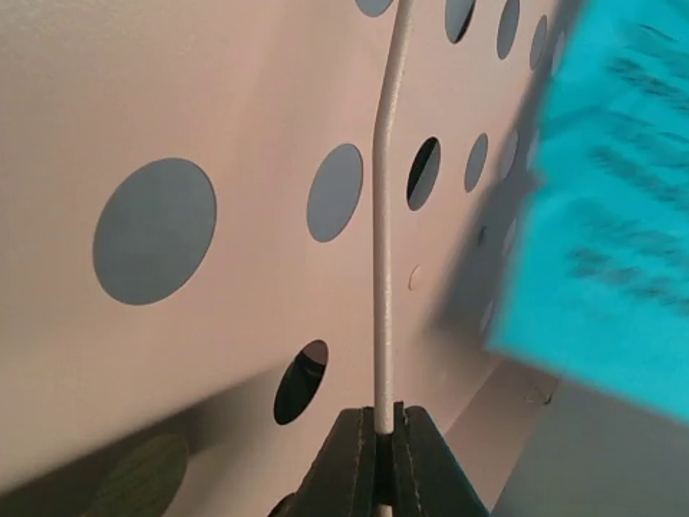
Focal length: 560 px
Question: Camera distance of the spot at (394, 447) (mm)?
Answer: 78 mm

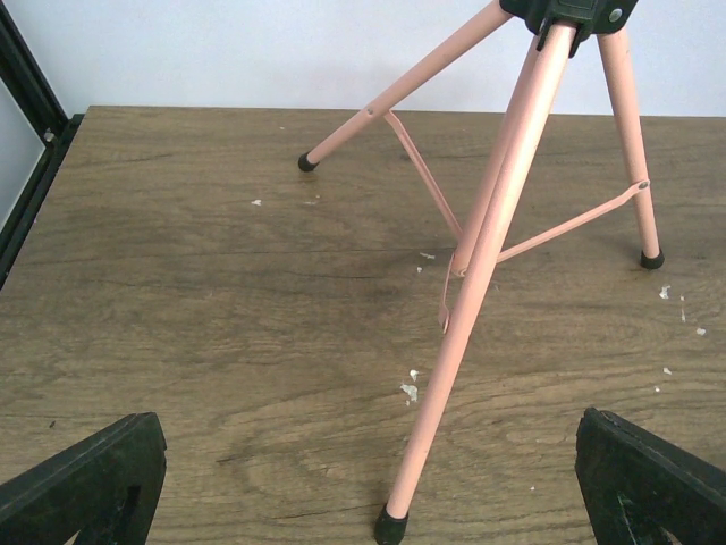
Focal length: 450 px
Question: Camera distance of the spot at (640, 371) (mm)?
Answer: 379 mm

